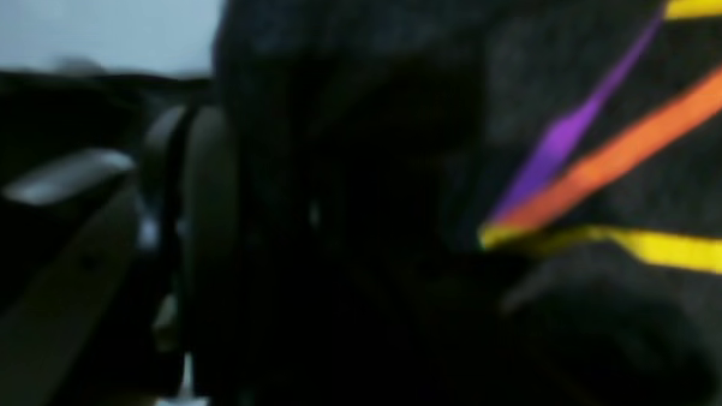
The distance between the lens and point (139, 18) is 19.5 centimeters.
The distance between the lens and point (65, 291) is 7.5 centimeters.
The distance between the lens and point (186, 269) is 8.9 centimeters.
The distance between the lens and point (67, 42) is 20.2 centimeters.
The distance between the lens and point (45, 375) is 6.1 centimeters.
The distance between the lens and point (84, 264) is 8.0 centimeters.
